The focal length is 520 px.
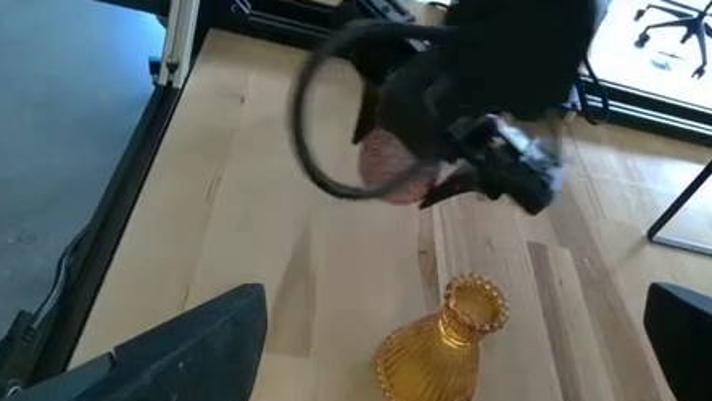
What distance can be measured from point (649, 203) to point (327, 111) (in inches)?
14.19

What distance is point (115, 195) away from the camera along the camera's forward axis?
1.302 feet

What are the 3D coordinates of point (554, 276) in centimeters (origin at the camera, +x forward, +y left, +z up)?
(43.5, -17.4, -6.6)

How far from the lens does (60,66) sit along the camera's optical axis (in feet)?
5.586

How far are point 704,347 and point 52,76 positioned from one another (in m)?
1.892

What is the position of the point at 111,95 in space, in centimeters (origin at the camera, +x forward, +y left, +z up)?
(166.6, 72.6, 31.4)

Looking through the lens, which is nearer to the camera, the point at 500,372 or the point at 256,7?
the point at 500,372

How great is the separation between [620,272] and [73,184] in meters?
1.360

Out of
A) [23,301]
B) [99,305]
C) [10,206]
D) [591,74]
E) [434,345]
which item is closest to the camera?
[434,345]

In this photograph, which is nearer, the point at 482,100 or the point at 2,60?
the point at 482,100

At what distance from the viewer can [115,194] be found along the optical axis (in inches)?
15.67

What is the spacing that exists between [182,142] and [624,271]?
1.338 feet

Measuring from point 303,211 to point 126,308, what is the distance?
5.70 inches

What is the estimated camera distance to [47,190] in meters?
1.383

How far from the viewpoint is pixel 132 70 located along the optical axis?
1.773 metres

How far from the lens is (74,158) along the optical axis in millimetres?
1472

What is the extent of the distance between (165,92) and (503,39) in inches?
14.28

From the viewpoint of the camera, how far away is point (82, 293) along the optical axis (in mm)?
340

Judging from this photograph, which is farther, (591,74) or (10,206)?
(10,206)

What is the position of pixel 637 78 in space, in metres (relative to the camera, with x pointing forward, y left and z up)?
(0.703, -0.402, 0.175)

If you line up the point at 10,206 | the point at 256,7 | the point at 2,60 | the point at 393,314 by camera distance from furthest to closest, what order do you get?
the point at 2,60 → the point at 10,206 → the point at 256,7 → the point at 393,314

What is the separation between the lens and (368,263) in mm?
404

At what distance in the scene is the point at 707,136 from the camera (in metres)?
0.646
